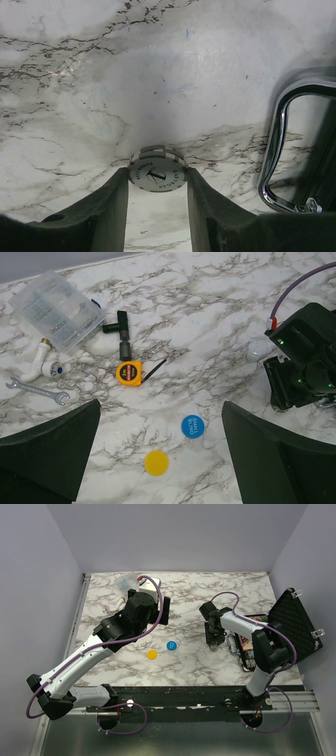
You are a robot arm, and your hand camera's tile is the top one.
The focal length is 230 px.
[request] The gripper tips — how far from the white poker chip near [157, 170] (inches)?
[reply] About 0.1 inches.
